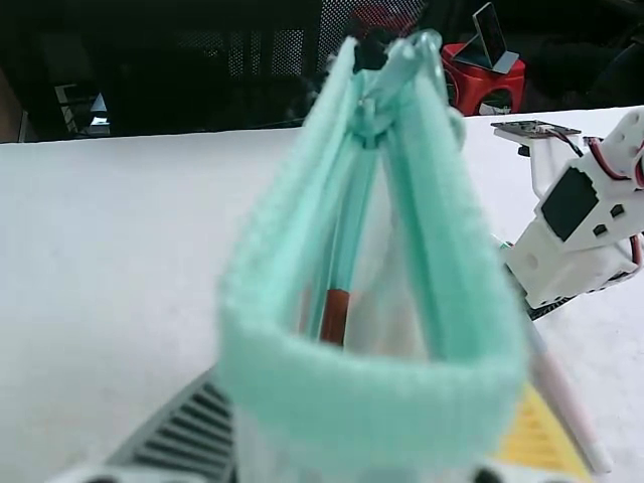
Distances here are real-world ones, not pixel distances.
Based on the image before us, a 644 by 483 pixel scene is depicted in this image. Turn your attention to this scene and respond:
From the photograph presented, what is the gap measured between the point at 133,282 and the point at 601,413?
31.2cm

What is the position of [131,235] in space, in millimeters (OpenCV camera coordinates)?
(-149, -6, 354)

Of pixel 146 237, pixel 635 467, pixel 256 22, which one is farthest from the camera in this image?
pixel 256 22

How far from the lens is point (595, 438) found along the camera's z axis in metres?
0.255

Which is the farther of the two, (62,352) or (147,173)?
(147,173)

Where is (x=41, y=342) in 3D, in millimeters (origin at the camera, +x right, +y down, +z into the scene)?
(-175, 61, 284)

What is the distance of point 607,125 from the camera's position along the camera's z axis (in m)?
0.534

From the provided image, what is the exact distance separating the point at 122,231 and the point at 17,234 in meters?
0.078

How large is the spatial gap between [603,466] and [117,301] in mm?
311

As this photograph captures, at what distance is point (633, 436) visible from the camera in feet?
0.855

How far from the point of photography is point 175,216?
371 millimetres

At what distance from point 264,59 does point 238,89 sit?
0.052 metres

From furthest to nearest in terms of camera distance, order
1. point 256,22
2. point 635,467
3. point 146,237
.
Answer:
point 256,22 > point 146,237 > point 635,467

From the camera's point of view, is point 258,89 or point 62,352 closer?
point 62,352

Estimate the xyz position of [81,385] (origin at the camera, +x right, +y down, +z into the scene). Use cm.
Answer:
(-14.0, 8.2, 26.5)

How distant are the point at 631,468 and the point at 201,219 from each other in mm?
328

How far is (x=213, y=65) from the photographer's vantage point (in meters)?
0.585

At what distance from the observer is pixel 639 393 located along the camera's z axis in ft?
0.921

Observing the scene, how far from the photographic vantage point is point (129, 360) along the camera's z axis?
0.910 ft

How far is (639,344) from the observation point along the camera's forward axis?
0.307 m

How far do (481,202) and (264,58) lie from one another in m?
0.346

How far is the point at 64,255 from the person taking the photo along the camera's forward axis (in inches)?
13.26

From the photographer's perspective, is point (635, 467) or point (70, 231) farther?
point (70, 231)
